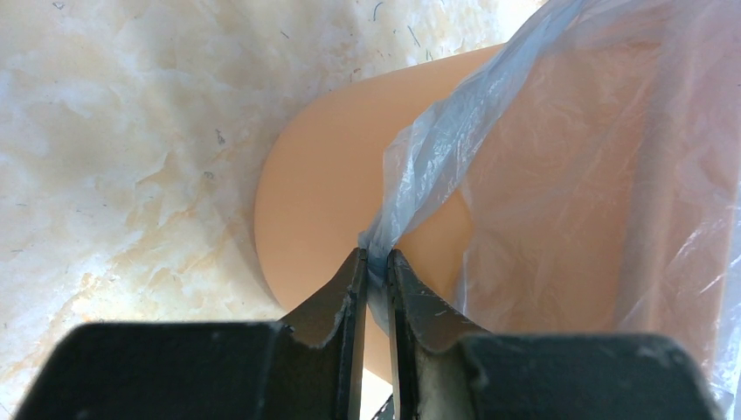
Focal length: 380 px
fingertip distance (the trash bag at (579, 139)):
88 mm.
